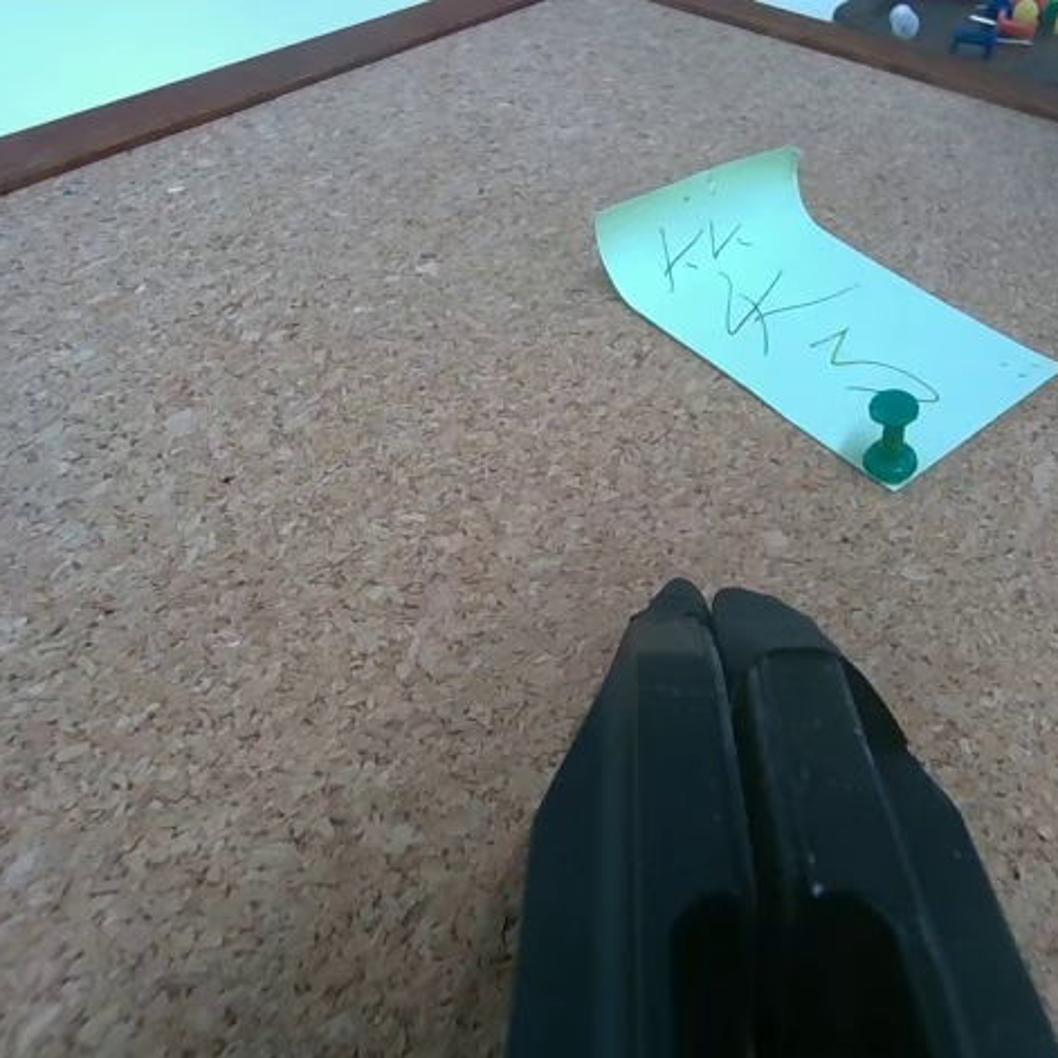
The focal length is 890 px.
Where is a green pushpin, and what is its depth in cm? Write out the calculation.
Position in the image: (888, 439)
Edge pixels: (889, 389), (889, 484)
Size in pixels = 484 − 389 = 95 px
Physical size ≈ 1.4 cm
Distance from the camera = focal length × physical size / size in pixels = 890 × 1.4 / 95 = 13.1 cm
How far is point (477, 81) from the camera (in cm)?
22.0
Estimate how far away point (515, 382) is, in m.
0.140
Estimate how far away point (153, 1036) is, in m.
0.076
